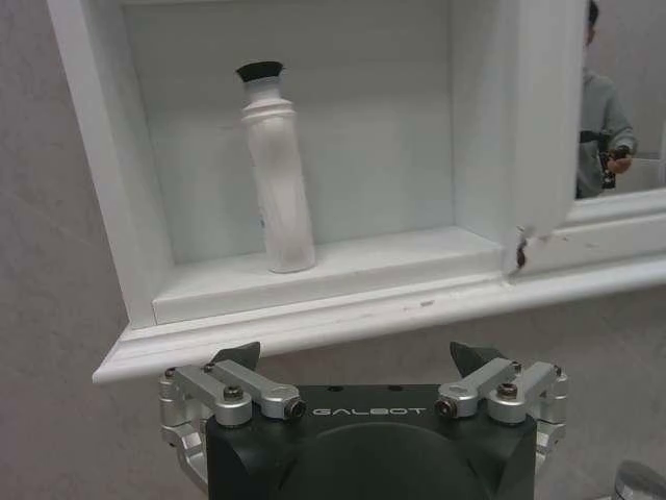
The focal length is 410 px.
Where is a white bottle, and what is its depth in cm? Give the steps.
Location: (278, 172)
Endpoints: (260, 61), (291, 272)
Size in pixels = sqrt((291 - 260)^2 + (272 - 61)^2) = 213 px
Physical size ≈ 14.5 cm
Distance from the camera = focal length * physical size / size in pixels = 410 * 14.5 / 213 = 27.9 cm
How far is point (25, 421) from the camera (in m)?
0.39
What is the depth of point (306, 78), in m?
0.34
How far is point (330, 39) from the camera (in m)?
0.34
